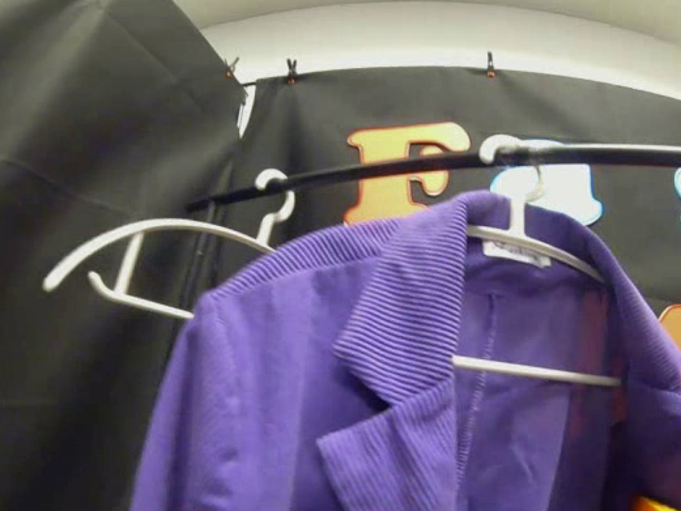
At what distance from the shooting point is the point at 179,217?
849mm

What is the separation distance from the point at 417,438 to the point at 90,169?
2.215 feet

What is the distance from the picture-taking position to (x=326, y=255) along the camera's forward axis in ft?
0.785

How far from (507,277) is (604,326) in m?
0.085

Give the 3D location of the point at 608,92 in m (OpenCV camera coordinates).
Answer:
(0.663, -0.509, 0.816)

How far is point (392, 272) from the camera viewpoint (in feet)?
0.739

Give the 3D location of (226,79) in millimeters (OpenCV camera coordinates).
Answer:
(-284, -547, 995)

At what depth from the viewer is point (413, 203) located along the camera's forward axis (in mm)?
806

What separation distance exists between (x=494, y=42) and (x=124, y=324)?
67.54 inches

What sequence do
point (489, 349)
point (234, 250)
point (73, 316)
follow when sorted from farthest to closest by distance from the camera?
point (234, 250)
point (73, 316)
point (489, 349)

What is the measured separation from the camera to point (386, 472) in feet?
0.583

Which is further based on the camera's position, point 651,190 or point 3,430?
point 651,190

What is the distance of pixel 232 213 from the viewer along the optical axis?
93.0cm

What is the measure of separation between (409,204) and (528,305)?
0.559m

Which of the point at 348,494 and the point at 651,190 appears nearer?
the point at 348,494

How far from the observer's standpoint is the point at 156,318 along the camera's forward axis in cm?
76.8

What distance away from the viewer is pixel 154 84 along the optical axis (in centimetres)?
73.3

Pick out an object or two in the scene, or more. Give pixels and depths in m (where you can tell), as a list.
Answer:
- white hanger (527, 370)
- black rail (566, 157): 0.274 m
